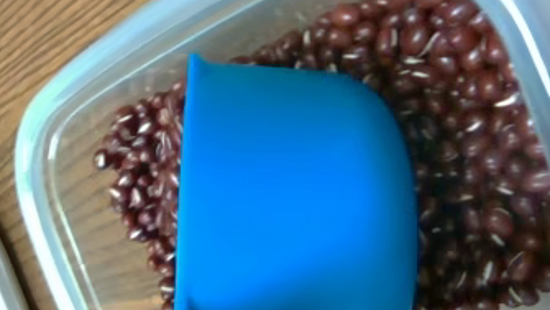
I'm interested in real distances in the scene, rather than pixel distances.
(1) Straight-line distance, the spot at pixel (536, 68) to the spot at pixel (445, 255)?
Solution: roughly 67 mm
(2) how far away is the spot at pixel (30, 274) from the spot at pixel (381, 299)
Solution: roughly 267 mm
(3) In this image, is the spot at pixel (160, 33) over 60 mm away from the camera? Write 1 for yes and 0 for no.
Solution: 1
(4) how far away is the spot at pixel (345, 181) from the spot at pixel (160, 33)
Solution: roughly 61 mm
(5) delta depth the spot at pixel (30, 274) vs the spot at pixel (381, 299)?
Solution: roughly 199 mm
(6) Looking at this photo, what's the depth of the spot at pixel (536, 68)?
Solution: roughly 92 mm
